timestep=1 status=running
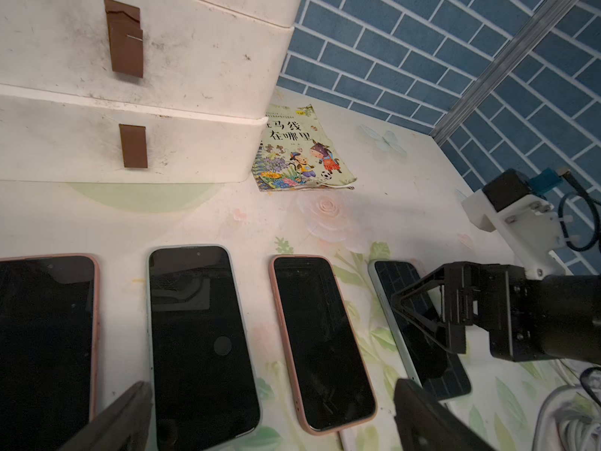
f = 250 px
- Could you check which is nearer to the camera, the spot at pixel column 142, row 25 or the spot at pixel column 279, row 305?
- The spot at pixel column 142, row 25
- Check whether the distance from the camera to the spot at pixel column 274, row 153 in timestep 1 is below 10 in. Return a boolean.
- False
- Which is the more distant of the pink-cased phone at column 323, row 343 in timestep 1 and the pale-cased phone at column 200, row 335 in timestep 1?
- The pink-cased phone
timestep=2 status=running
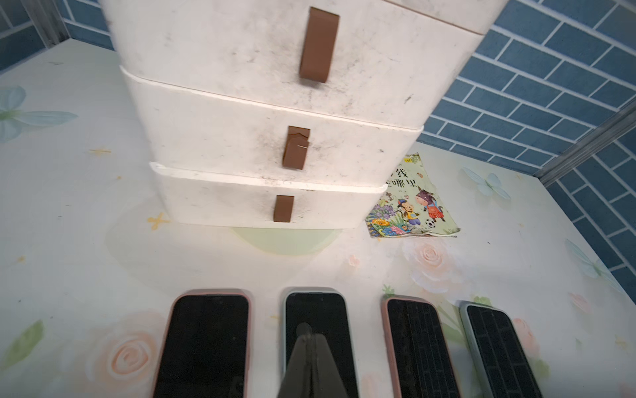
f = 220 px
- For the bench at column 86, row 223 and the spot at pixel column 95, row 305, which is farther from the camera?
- The bench at column 86, row 223
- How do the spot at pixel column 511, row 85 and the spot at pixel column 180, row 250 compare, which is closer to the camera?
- The spot at pixel column 180, row 250
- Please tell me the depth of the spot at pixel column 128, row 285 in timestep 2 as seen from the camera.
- Approx. 8.5 in
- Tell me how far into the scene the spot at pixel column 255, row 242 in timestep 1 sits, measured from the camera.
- Approx. 10.6 in
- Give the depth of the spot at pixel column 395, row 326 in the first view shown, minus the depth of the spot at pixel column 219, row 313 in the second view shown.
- 2.5 in
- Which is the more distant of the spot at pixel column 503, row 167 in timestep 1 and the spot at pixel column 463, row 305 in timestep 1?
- The spot at pixel column 503, row 167 in timestep 1
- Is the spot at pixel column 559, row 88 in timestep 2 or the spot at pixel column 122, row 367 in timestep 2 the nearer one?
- The spot at pixel column 122, row 367 in timestep 2
